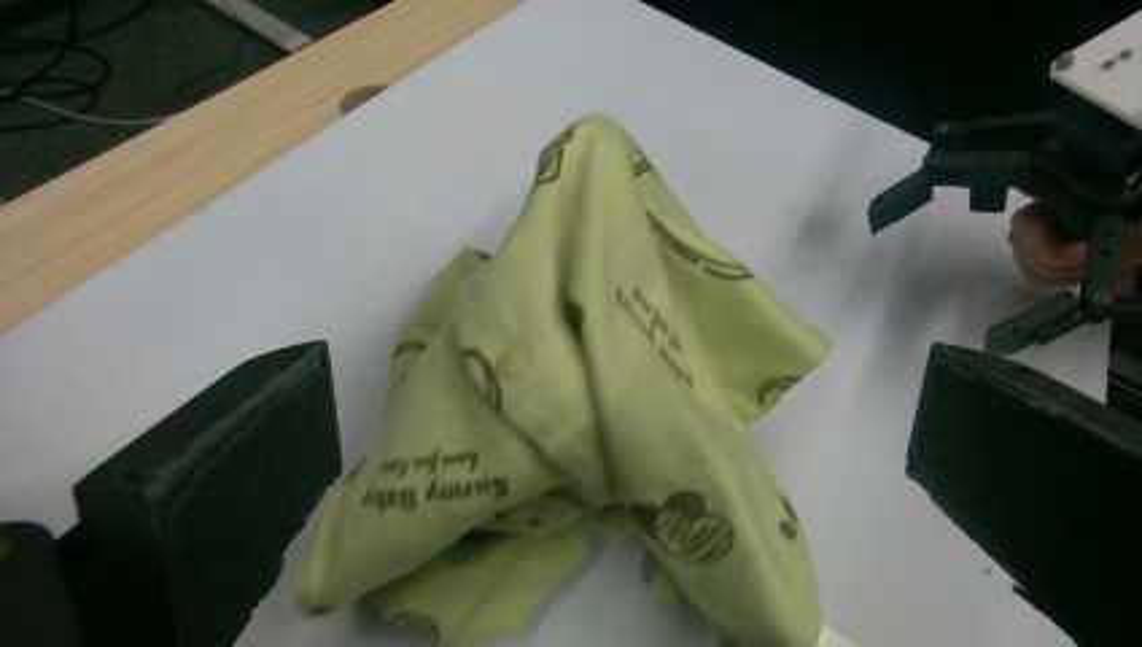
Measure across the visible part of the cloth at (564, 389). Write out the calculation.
Real size ≈ 17.7 cm
Opposite edges: (559, 587), (572, 126)
Size in the image = √((572 - 559)² + (587 - 126)²) = 461 px
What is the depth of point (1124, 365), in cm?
40.0
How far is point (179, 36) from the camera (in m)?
1.393
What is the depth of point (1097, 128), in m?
0.261
